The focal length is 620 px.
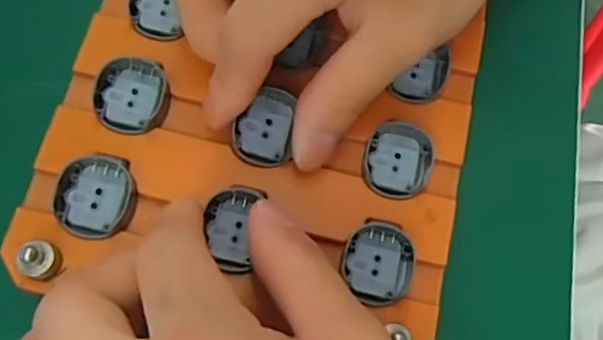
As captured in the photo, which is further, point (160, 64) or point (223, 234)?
point (160, 64)

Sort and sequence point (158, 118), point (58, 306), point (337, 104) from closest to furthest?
point (58, 306) → point (337, 104) → point (158, 118)

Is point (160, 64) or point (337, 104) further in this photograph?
point (160, 64)

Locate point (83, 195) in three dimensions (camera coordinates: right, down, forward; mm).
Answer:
(-76, 9, 222)

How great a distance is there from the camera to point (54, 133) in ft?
0.758

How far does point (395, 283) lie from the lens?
218mm

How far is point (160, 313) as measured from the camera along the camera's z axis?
15.2cm

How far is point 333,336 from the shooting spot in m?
0.160

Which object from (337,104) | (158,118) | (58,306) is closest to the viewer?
(58,306)

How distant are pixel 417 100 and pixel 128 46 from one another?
0.372 feet

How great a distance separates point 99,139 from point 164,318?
3.98 inches

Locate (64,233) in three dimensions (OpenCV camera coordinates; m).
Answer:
(-0.081, 0.022, 0.217)

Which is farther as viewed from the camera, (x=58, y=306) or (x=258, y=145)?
(x=258, y=145)

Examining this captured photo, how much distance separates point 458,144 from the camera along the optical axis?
0.240 m

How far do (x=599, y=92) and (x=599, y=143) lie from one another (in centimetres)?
77.2

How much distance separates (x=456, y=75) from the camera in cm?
25.2

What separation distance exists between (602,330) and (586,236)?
0.176ft

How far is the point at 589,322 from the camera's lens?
0.323 meters

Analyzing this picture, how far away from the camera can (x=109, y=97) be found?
0.772ft

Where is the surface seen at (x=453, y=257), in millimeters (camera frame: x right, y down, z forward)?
(57, 32, 227)

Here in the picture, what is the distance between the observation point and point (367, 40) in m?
0.204

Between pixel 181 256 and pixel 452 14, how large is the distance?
4.69 inches

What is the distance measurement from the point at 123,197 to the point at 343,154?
82mm
